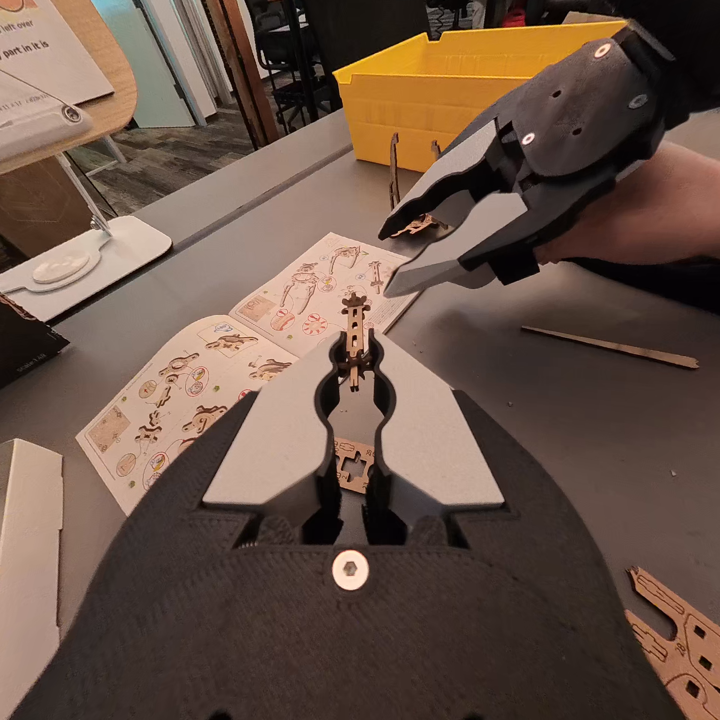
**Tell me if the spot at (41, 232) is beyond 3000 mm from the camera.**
no

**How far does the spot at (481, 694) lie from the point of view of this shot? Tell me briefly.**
38 mm, roughly.

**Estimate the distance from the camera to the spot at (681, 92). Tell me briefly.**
119 mm, roughly.

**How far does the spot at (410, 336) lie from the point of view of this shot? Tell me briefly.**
244 mm.

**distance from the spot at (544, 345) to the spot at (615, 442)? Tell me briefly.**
Looks like 76 mm.

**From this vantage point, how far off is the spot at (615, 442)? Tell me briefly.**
Close to 176 mm.

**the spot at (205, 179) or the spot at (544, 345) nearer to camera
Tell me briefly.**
Closer: the spot at (544, 345)

